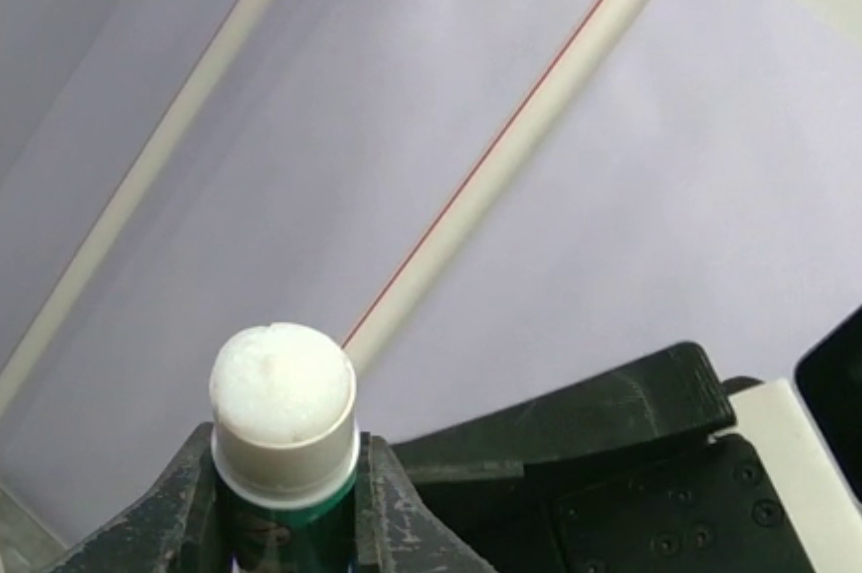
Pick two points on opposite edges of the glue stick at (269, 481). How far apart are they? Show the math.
Actual size ≈ 1.7 cm
Opposite edges: (221, 483), (352, 479)
Size in the image = √((352 - 221)² + (483 - 479)²) = 131 px
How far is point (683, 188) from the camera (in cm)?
82.8
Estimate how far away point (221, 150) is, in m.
0.892
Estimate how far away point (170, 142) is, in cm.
79.5
